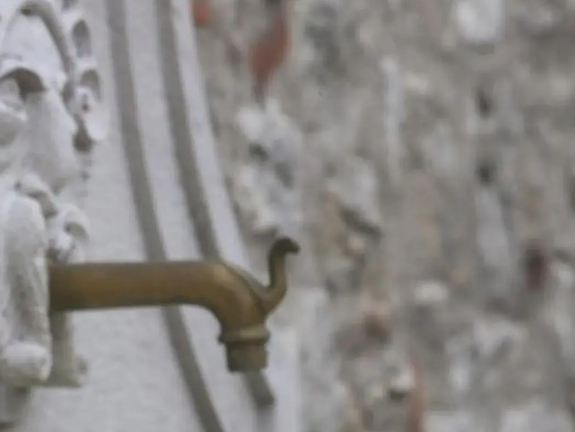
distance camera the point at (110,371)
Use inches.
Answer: About 135.2 inches from the camera.
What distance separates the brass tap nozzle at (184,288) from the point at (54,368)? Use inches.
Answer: Around 6.6 inches.
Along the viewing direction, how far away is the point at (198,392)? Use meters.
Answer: I'd say 3.615 meters.
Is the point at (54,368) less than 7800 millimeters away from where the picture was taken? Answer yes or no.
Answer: Yes.
